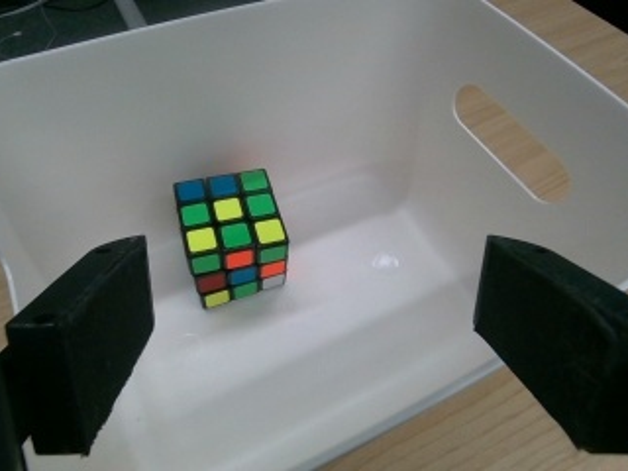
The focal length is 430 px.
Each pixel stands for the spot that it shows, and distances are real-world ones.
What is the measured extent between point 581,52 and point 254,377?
1.599ft

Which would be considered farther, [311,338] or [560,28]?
[560,28]

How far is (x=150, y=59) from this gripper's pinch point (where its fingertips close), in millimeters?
136

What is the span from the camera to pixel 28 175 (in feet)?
0.615

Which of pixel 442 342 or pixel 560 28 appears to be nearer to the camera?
pixel 442 342

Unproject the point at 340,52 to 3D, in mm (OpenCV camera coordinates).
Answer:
(14, -103, 241)

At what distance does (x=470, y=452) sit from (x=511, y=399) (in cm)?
4.3

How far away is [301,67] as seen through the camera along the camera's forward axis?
9.25 inches

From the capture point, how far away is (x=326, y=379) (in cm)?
25.2

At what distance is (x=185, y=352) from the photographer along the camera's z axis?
0.815 ft

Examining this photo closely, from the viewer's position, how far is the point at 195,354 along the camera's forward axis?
0.815 feet

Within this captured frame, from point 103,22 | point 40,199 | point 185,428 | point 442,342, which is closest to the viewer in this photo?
point 40,199

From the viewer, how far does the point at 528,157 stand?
0.382 m

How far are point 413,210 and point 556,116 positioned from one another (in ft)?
0.409

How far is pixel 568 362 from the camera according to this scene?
0.075 meters

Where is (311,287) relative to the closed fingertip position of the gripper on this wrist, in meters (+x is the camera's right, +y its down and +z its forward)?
(-0.001, 0.027, 0.169)

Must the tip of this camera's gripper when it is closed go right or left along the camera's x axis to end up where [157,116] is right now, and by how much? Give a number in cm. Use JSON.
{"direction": "left", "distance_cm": 7.8}

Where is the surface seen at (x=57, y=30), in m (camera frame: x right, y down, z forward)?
(-0.935, -0.751, 1.464)

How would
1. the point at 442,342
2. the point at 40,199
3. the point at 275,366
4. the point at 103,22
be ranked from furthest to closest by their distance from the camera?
the point at 103,22 > the point at 442,342 > the point at 275,366 > the point at 40,199

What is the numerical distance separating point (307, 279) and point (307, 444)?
100 mm

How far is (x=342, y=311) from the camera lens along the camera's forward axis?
27.6 centimetres

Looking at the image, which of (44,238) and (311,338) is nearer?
(44,238)

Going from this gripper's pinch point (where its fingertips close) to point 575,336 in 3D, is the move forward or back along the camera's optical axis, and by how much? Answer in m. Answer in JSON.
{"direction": "back", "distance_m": 0.041}

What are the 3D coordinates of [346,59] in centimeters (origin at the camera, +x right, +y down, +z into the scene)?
(1.8, -10.1, 24.6)

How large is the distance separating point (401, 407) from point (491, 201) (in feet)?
0.427

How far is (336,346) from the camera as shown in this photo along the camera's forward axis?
0.264 meters

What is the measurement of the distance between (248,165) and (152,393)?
149 mm
